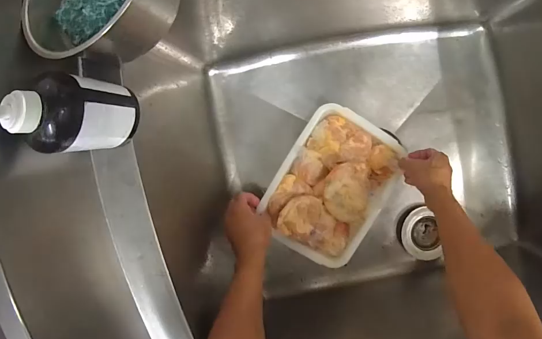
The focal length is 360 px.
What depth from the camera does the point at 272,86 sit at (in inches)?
27.96

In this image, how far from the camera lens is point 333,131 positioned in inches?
24.74

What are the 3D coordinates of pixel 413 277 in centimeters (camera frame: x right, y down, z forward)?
(31.2, 24.3, 72.1)

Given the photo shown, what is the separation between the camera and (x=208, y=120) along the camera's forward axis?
0.680 meters

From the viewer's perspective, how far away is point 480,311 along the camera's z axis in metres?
0.301

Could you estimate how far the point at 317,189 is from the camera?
0.660 meters

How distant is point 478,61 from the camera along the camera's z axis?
635 mm

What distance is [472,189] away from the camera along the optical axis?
2.173 feet

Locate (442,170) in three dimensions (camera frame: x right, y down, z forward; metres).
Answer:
(0.274, -0.002, 0.525)

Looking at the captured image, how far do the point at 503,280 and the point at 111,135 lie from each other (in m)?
0.430

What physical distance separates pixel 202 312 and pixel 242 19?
1.848 ft

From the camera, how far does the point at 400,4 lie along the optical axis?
0.626m

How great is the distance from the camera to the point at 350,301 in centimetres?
72.6

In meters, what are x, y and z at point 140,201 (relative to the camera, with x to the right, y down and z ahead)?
(-0.150, 0.032, 0.381)
